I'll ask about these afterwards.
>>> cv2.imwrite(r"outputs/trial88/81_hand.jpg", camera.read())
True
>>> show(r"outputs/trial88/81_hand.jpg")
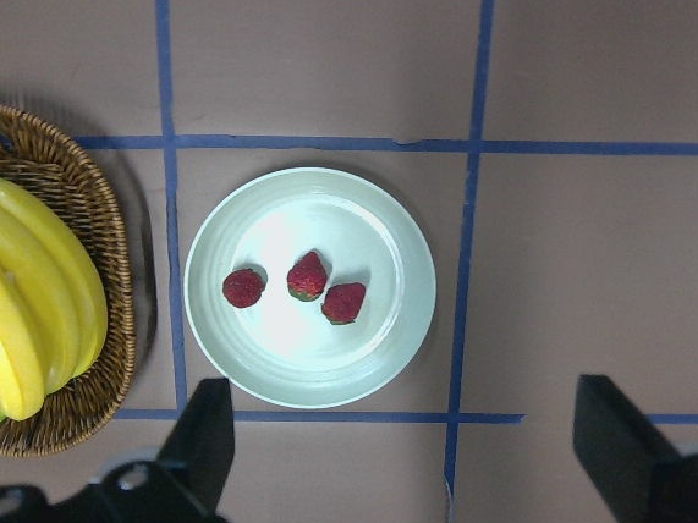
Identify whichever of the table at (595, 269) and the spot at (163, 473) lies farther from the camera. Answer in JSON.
{"value": "table at (595, 269)"}
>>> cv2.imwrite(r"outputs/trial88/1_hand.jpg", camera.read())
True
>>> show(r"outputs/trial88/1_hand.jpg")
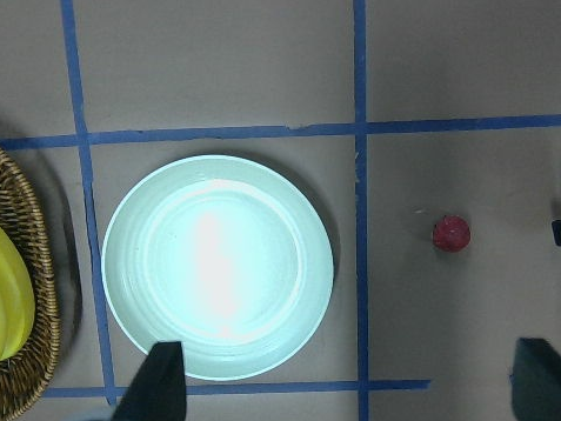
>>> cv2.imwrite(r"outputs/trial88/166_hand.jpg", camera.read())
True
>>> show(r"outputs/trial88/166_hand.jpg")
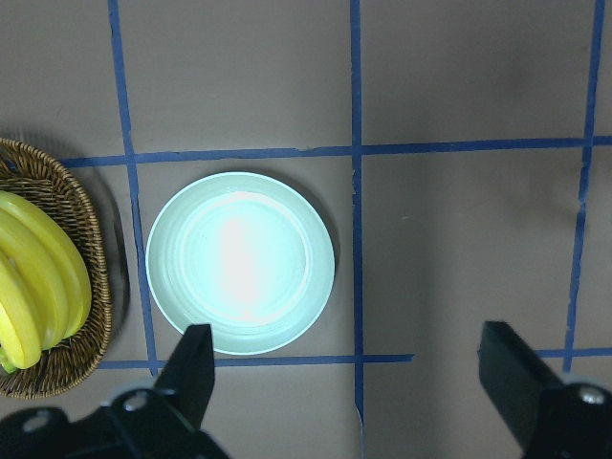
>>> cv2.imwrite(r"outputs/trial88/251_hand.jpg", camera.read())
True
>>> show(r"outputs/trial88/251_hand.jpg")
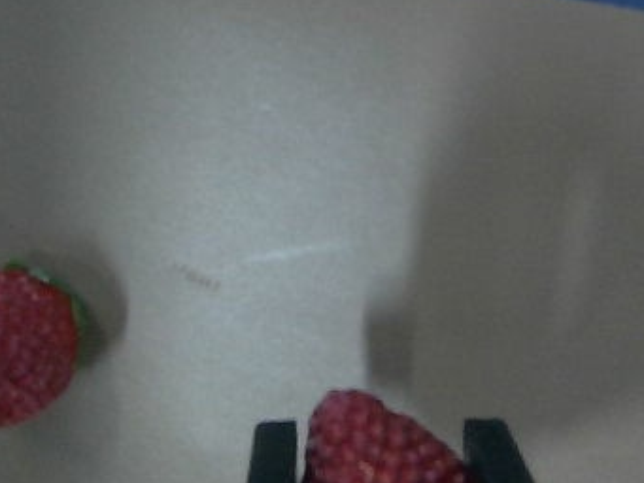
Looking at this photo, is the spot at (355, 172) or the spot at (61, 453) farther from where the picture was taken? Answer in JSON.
{"value": "spot at (61, 453)"}
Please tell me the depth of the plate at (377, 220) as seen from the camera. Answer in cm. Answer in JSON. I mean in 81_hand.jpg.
{"value_cm": 44.6}
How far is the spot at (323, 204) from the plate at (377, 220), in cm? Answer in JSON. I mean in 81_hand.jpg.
{"value_cm": 4.4}
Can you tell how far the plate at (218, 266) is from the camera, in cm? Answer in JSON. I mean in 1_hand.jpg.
{"value_cm": 48.7}
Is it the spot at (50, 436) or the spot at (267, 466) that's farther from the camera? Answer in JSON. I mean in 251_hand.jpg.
{"value": "spot at (50, 436)"}
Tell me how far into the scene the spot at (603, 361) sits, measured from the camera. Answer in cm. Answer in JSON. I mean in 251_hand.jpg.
{"value_cm": 16.2}
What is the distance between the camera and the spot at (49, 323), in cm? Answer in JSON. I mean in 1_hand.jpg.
{"value_cm": 47.6}
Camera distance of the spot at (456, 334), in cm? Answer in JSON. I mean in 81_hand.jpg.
{"value_cm": 48.3}
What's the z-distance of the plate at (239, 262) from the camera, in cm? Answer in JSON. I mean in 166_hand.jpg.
{"value_cm": 48.4}
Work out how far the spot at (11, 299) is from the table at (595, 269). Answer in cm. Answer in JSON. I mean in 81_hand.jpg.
{"value_cm": 43.0}
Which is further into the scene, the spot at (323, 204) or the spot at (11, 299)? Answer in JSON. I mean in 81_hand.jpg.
{"value": "spot at (323, 204)"}
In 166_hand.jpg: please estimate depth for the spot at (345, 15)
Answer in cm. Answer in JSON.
{"value_cm": 43.8}
